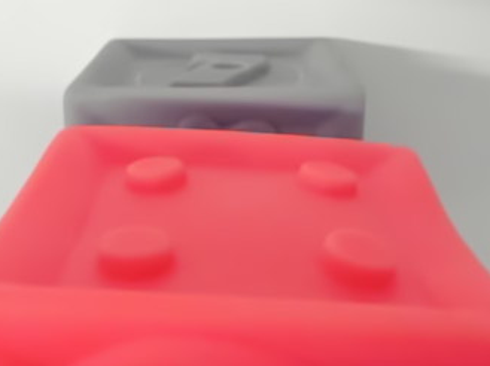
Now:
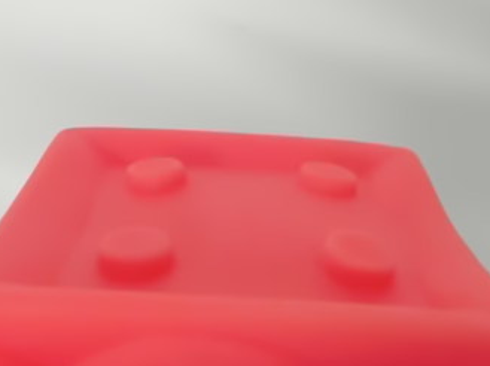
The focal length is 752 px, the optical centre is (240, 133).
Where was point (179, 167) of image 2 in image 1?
moved
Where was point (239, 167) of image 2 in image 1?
moved
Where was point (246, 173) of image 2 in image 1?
moved
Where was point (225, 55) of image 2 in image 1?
out of view
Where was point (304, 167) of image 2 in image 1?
moved
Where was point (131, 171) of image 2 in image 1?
moved
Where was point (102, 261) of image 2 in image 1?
on the gripper
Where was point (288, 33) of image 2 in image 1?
out of view
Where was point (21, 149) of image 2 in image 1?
out of view
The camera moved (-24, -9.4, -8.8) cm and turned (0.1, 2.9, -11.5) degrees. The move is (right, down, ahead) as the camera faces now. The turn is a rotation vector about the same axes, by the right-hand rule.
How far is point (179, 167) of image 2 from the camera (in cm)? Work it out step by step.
Match in image 1: it moved, so can't triangulate
Depth ≈ 9.5 cm
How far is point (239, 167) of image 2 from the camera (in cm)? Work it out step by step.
Match in image 1: it moved, so can't triangulate
Depth ≈ 10.0 cm
